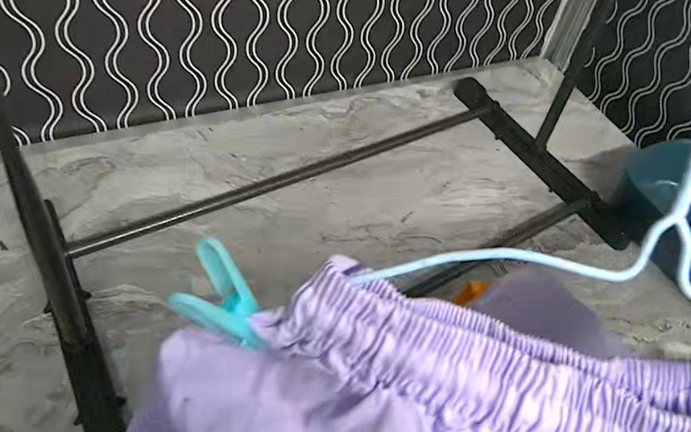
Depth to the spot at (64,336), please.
44.6 centimetres or so.
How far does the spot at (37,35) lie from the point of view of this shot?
Somewhere near 57.1 centimetres.
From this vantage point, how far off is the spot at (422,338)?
It's roughly 21.0 centimetres from the lens.
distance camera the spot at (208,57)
It's roughly 67.3 centimetres from the lens.
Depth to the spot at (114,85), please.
Approximately 64.3 centimetres.
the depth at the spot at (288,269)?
I'd say 56.2 centimetres.
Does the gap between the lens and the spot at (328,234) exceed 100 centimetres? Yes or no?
no
